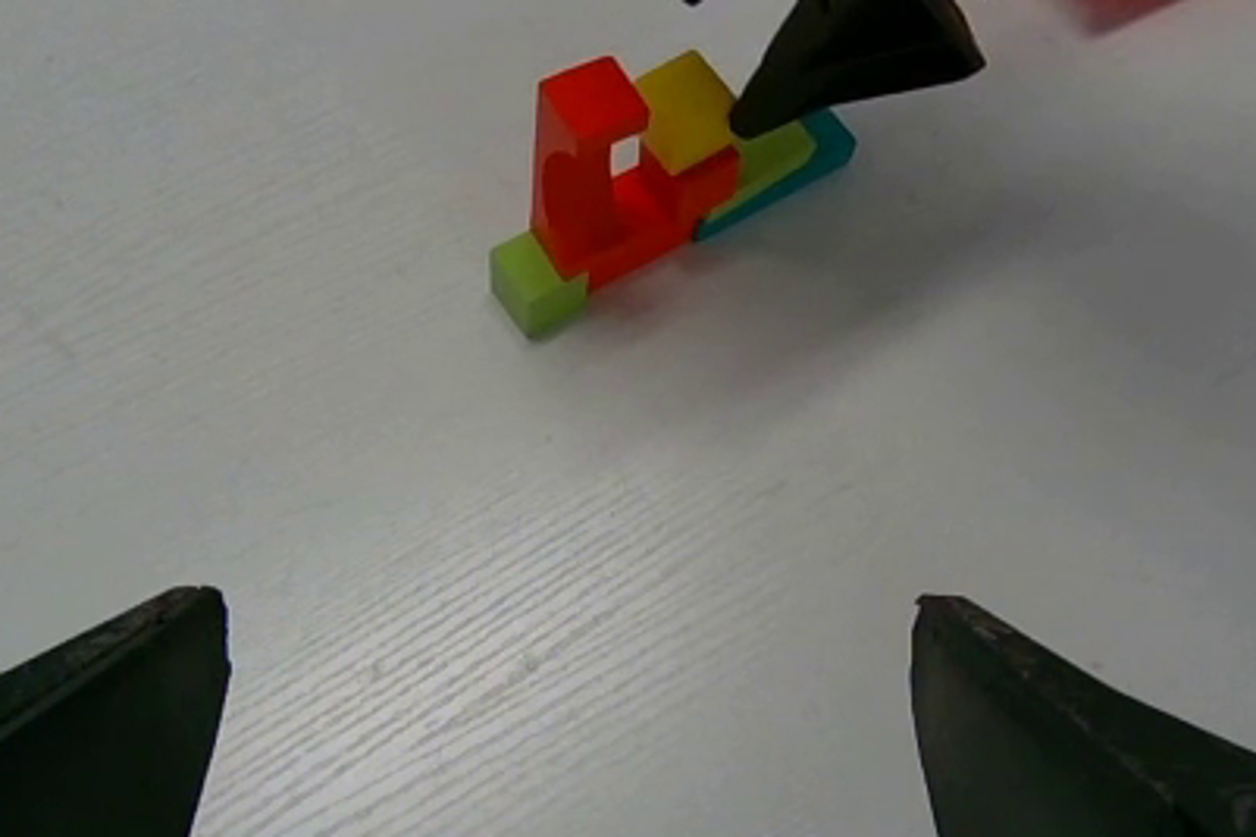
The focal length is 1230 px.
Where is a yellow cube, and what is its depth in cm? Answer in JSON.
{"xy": [687, 101], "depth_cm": 39.3}
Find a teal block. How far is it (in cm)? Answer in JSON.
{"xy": [834, 142], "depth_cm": 46.4}
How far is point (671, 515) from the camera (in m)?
0.416
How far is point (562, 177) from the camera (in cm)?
38.4
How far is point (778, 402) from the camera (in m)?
0.436
